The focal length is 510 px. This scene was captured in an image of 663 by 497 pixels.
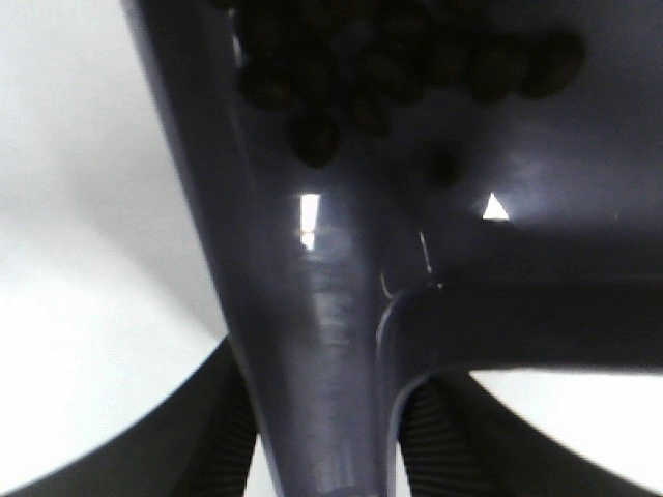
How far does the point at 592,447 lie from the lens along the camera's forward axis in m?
0.161

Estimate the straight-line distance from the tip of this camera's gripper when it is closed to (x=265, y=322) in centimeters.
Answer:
2.1

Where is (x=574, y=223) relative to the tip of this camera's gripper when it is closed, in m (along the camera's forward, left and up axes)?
(0.003, -0.059, 0.032)

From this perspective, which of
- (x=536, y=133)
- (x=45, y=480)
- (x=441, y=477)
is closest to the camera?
(x=45, y=480)

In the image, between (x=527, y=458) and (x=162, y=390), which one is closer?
(x=527, y=458)

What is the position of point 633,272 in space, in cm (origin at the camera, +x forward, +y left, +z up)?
(12.8, -7.5, -1.2)

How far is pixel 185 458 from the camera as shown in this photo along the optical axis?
0.067m

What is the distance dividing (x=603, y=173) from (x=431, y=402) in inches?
2.65

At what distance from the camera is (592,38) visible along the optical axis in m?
0.100

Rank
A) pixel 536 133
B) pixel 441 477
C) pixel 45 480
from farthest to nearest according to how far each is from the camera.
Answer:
pixel 536 133, pixel 441 477, pixel 45 480

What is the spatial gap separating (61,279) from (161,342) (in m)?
0.028

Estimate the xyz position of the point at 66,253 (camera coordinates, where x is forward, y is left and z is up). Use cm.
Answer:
(11.1, 5.6, -0.6)

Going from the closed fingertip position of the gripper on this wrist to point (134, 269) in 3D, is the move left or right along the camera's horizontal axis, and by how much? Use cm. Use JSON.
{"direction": "left", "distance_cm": 4.3}

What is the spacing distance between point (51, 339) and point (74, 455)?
0.057 metres

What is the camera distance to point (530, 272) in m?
0.129

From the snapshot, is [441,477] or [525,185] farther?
[525,185]

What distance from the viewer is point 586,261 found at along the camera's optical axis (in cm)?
12.8

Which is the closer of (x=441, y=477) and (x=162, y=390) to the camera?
(x=441, y=477)

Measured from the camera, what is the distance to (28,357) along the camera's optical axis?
0.132 meters

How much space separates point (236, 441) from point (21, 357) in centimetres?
7.4

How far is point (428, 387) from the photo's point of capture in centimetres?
9.2

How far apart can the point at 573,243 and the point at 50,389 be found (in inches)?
5.61

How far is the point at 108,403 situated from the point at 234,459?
71 millimetres

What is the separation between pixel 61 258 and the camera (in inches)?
4.39

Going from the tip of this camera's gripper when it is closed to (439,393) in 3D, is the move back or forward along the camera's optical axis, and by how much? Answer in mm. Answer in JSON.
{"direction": "back", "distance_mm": 34}

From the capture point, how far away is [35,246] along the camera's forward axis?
0.359 ft

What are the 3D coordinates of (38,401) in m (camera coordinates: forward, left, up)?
(0.144, 0.081, -0.049)
